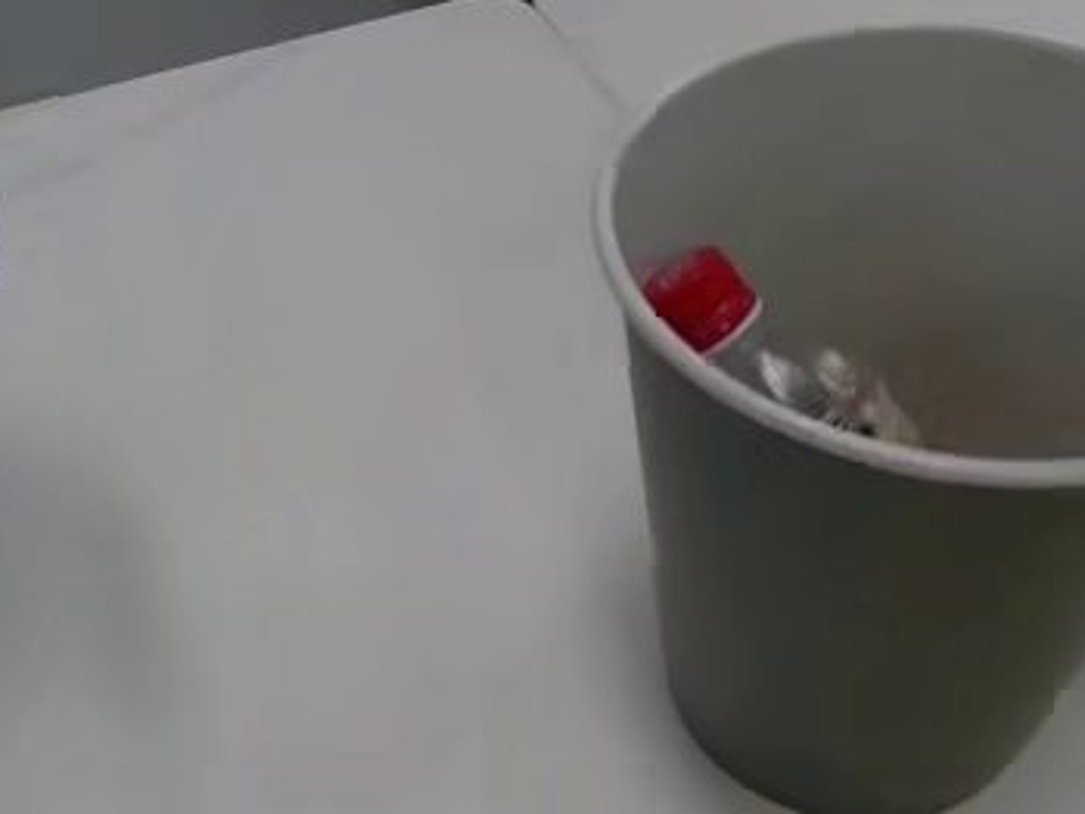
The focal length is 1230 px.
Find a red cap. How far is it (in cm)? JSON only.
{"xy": [707, 299], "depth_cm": 38.8}
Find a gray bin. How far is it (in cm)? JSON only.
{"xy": [1080, 306], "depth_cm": 43.8}
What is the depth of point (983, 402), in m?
0.493
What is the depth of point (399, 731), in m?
0.496
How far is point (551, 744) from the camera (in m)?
0.494
